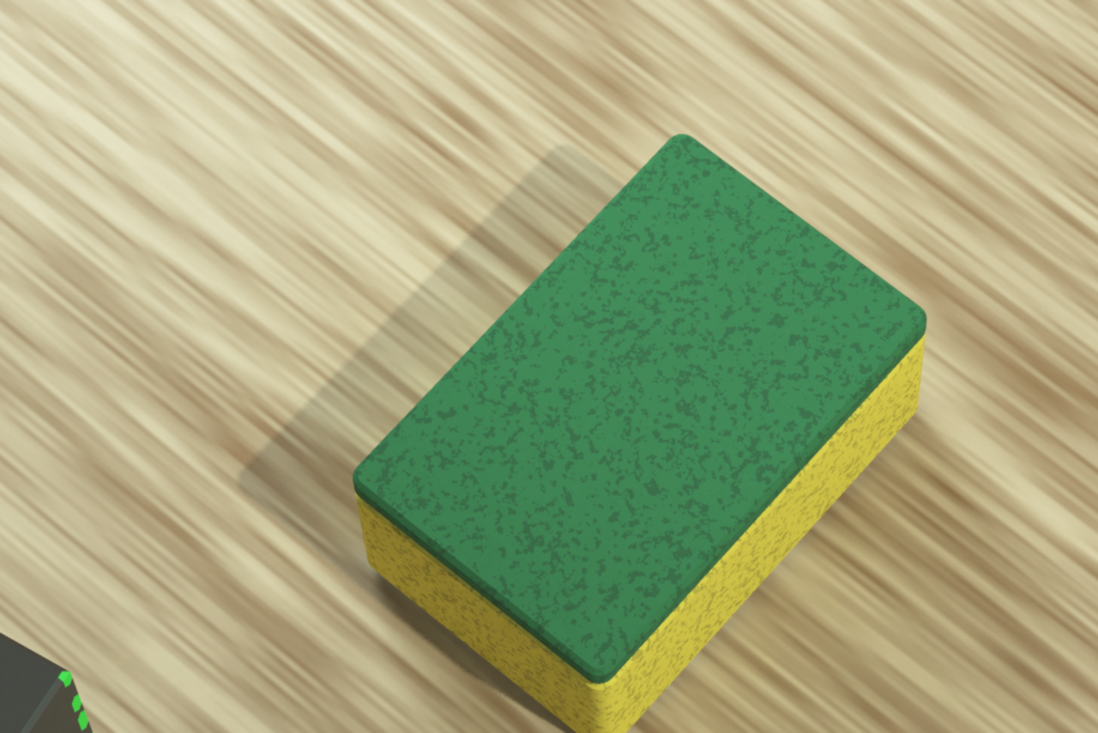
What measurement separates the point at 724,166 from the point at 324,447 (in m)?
0.094

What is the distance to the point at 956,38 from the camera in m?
0.857

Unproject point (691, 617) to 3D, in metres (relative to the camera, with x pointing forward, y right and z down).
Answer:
(0.783, 0.026, 0.045)

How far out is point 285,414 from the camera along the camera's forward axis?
0.828 m

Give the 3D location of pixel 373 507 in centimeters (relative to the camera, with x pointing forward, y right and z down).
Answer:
(78.0, -3.1, 2.5)

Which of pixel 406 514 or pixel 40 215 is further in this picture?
pixel 40 215

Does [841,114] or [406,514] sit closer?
[406,514]

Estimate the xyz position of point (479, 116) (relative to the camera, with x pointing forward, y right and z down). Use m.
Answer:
(0.853, -0.014, -0.049)

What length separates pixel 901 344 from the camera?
78.5cm

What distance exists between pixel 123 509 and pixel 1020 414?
170 mm

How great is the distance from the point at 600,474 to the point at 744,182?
0.210 ft

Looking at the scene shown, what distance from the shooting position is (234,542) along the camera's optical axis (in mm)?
817

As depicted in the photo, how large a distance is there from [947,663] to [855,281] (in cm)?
7.3

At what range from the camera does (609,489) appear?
30.49 inches

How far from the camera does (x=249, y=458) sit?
824 mm

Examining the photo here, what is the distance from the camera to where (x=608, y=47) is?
859mm

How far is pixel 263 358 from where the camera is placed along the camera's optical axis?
0.833 metres

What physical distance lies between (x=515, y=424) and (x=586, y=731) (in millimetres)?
58

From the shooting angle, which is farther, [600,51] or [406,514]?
[600,51]

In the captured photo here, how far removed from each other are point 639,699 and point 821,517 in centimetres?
5.4

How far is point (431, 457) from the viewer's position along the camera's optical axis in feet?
2.554
